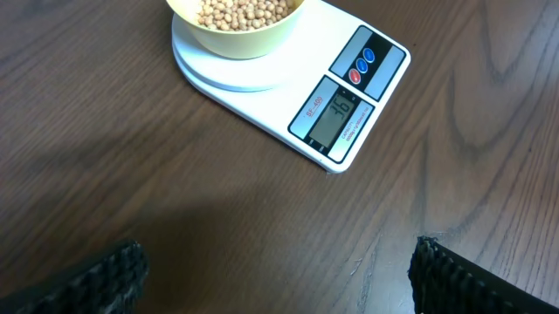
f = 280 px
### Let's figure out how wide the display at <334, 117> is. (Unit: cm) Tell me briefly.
Around 2.0 centimetres across.

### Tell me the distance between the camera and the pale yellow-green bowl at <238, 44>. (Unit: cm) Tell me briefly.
About 21.6 centimetres from the camera.

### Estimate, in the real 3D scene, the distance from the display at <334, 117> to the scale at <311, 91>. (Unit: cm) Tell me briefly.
Roughly 3.2 centimetres.

